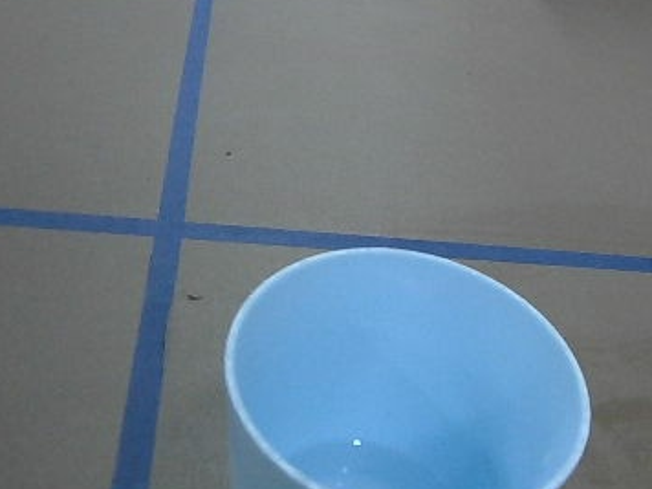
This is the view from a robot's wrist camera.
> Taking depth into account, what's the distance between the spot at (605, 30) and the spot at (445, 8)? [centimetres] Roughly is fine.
11 centimetres
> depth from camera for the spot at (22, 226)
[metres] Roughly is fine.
0.33 metres
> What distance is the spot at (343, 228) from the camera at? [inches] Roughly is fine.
14 inches
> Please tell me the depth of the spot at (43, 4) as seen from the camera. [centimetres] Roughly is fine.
47 centimetres
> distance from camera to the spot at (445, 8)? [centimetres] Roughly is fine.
55 centimetres
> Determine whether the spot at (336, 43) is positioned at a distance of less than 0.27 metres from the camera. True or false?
False
